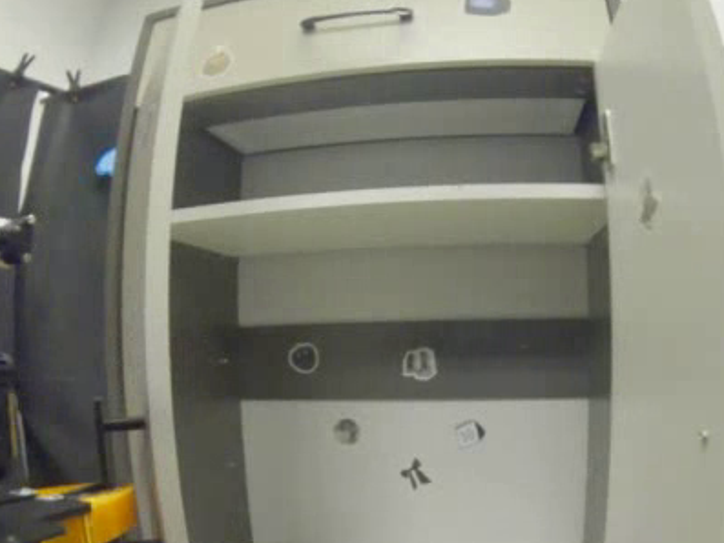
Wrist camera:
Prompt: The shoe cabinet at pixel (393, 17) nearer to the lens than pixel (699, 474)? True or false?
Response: False.

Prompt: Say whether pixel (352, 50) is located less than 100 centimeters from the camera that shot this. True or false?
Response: True.

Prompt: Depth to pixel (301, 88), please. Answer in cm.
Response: Depth: 62.3 centimeters.

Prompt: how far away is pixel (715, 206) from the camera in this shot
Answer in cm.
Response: Estimated at 24.1 centimeters.

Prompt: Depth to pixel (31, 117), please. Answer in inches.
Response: Around 47.0 inches.

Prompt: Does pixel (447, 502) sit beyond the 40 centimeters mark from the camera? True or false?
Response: True.

